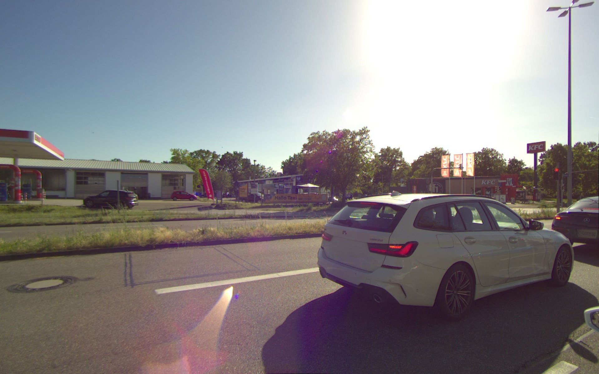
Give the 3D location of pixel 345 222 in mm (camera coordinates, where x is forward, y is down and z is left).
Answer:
(3830, 406, -544)

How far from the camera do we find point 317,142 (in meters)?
32.4

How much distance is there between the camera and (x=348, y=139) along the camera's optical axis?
34.5m

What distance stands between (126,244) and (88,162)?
5265 cm

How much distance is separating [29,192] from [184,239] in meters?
39.1

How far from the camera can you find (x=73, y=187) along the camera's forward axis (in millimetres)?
46487

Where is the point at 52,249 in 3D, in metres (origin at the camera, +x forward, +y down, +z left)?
(6.70, 1.27, 5.44)

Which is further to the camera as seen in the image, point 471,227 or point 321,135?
point 321,135

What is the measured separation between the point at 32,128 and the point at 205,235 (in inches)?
1093

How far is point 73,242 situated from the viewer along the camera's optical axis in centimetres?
711

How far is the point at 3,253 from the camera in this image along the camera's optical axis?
627cm

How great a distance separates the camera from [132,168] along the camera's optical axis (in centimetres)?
5005

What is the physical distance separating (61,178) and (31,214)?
106 feet

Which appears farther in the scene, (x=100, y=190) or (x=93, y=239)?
(x=100, y=190)

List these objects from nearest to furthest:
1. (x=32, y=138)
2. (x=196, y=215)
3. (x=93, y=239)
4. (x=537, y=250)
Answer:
(x=537, y=250) → (x=93, y=239) → (x=196, y=215) → (x=32, y=138)

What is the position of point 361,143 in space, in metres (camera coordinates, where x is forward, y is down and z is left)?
(33.56, -4.77, -6.54)

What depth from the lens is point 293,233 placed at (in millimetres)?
9737

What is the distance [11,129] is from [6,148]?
941cm

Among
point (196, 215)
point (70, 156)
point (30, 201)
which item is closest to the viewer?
point (196, 215)

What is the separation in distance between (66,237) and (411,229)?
819 centimetres

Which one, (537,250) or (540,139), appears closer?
(537,250)

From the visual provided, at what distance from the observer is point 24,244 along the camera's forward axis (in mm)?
6660

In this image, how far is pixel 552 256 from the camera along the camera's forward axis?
497cm
